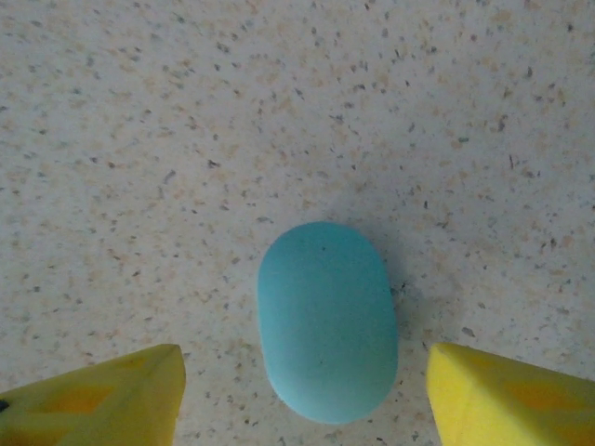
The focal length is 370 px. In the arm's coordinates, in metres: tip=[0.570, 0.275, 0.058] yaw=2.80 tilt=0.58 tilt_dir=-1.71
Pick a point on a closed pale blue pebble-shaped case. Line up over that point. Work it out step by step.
Closed pale blue pebble-shaped case: at (327, 321)
Where the gripper would land: (310, 350)
Offset right in the picture ≈ 0.006 m
Offset up in the picture ≈ 0.008 m
Picture right, in the arm's axes = (cos(yaw), sin(yaw)) = (cos(2.80), sin(2.80)) = (-0.942, 0.335)
Picture up, in the arm's axes = (-sin(yaw), cos(yaw)) = (-0.335, -0.942)
Move = offset right × picture right + offset up × picture up = 0.006 × (-0.942, 0.335) + 0.008 × (-0.335, -0.942) = (-0.008, -0.006) m
New position = tip + move = (0.570, 0.275) + (-0.008, -0.006) = (0.562, 0.269) m
Distance to move = √((-0.008)² + (-0.006)²) = 0.010 m
Lined up before the move (within 0.02 m)? 0.010 < 0.02, so yes
